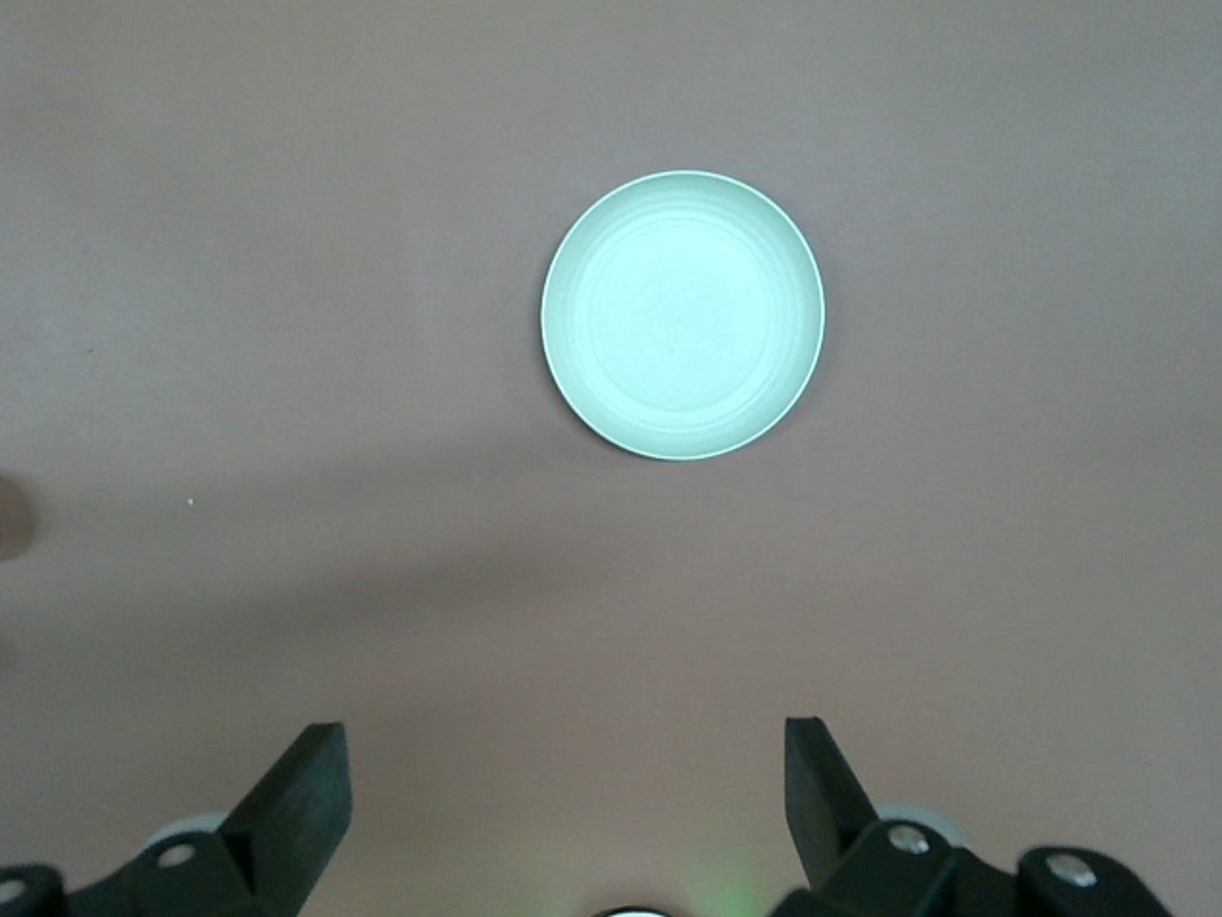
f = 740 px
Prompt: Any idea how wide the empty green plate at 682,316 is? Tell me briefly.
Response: Somewhere near 8.9 in.

